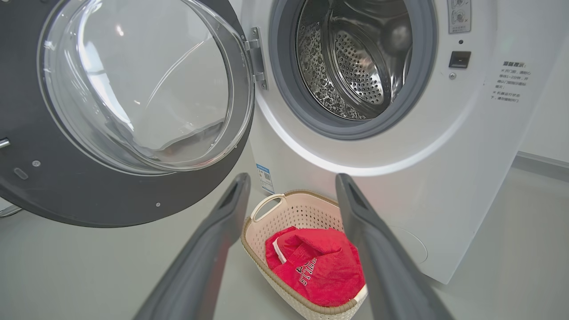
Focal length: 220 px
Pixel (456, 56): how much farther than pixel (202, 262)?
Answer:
About 20.4 centimetres
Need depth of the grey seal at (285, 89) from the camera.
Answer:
About 46.2 centimetres
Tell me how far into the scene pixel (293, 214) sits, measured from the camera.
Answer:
About 58.8 centimetres
